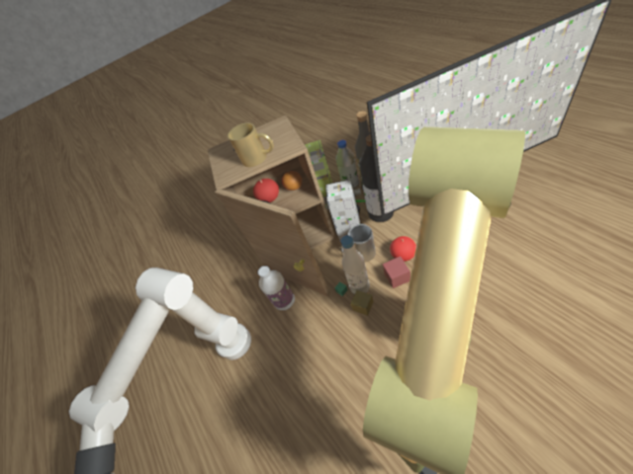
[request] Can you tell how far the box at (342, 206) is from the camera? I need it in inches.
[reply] 37.0 inches
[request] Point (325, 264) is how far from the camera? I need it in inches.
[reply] 40.7 inches
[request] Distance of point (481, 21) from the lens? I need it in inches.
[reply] 70.0 inches
